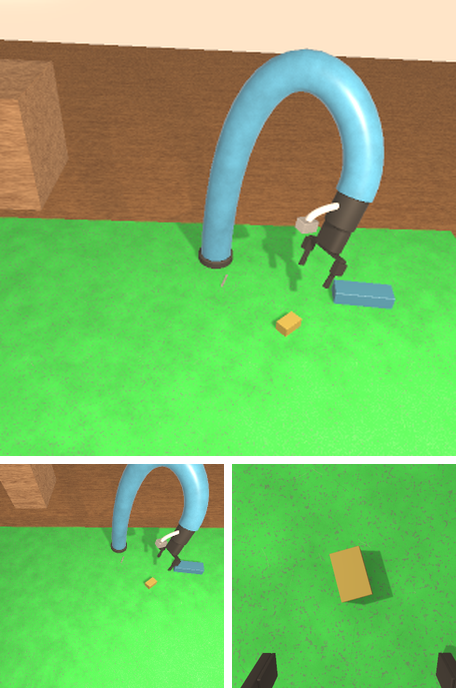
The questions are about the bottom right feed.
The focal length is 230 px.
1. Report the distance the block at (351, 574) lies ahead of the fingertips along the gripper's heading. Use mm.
112 millimeters.
